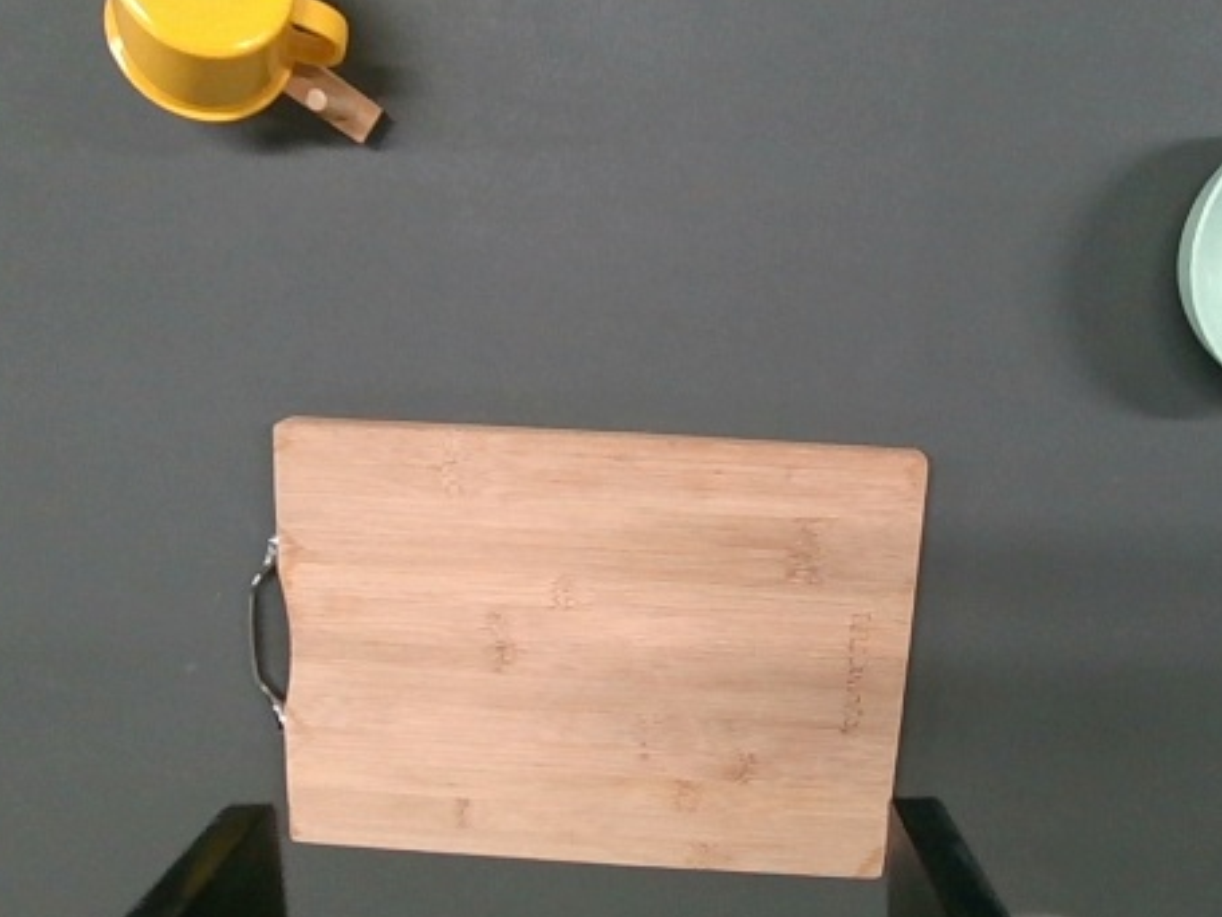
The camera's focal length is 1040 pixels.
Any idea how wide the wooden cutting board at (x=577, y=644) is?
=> about 324 mm
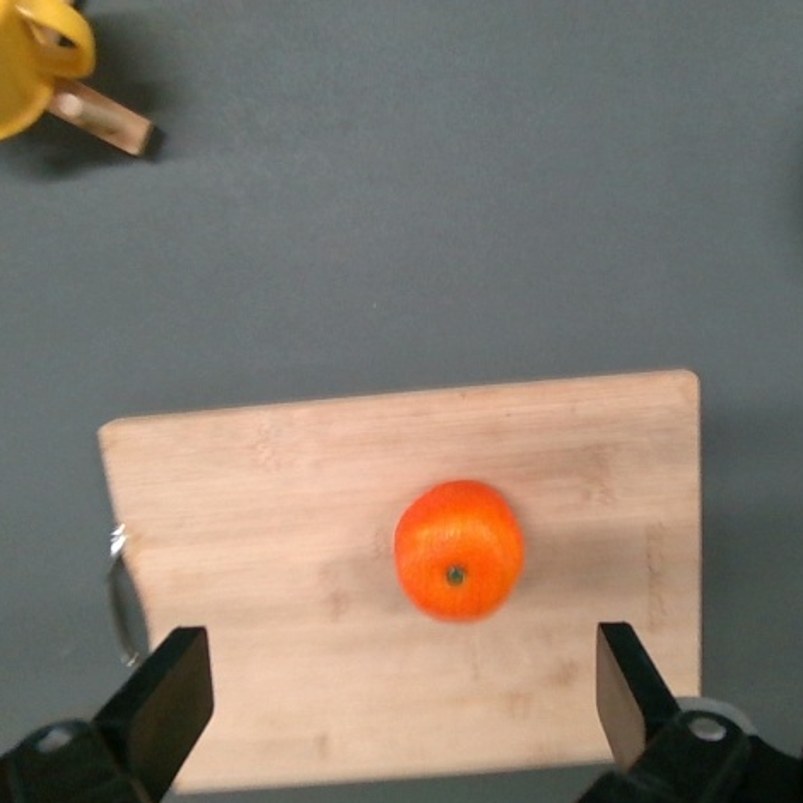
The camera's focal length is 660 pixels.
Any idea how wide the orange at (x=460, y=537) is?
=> about 64 mm
